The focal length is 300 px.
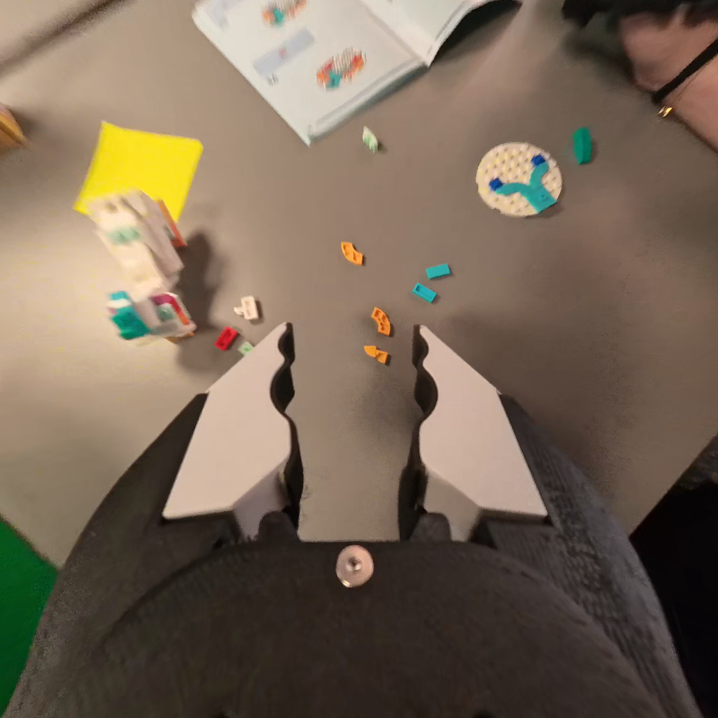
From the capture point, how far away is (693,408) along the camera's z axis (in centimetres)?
20.0

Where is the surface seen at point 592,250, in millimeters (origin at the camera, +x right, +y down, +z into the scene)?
(173, -80, 225)

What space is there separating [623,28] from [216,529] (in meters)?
0.388

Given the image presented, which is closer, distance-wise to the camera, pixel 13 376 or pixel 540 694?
pixel 540 694

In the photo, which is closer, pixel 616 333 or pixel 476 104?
pixel 616 333

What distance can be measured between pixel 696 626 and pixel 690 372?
0.146m

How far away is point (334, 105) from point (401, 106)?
0.181 feet

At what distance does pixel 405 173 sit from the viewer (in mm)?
240

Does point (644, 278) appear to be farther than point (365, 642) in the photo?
Yes

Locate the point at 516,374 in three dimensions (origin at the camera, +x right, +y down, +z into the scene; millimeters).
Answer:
(107, 11, 207)

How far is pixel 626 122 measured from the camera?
24.8 centimetres

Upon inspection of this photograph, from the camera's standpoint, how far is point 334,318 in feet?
0.708

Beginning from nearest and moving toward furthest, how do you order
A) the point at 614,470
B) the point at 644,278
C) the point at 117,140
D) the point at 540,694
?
the point at 540,694, the point at 614,470, the point at 644,278, the point at 117,140

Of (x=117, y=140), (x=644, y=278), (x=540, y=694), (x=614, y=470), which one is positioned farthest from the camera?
(x=117, y=140)

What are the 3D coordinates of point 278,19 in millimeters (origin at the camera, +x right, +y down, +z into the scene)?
(-69, -293, 263)

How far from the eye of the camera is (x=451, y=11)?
24.5 cm

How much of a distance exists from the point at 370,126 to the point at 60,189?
0.821 ft

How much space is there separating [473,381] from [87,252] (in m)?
0.285

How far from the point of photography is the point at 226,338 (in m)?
0.209

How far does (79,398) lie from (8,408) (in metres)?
0.046

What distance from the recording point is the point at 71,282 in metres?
0.222

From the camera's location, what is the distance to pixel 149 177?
0.239 metres

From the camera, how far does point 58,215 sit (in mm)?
233
